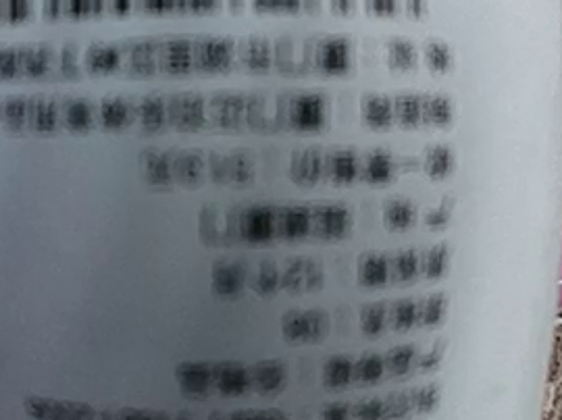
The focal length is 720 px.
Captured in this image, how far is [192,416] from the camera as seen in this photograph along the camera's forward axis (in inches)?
1.83

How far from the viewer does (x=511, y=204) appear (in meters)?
0.052

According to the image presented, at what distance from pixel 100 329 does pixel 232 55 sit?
0.065ft

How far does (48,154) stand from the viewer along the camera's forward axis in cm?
4.5

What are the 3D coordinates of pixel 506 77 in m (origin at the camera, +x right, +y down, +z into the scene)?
(0.017, -0.010, 0.051)

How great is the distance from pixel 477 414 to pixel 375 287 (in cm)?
1.5

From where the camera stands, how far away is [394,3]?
0.150ft

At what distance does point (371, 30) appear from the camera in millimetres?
45

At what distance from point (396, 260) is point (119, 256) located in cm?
1.8

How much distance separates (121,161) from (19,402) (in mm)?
20

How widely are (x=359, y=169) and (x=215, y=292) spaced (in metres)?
0.012

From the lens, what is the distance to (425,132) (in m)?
0.048

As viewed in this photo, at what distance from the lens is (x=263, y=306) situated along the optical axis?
0.150 feet

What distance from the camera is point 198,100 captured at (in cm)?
4.4

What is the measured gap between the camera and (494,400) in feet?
0.178

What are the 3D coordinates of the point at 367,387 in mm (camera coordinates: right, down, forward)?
(6, 12, 49)

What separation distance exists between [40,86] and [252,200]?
1.6 centimetres

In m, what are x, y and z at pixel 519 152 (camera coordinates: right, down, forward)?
(0.018, -0.004, 0.052)
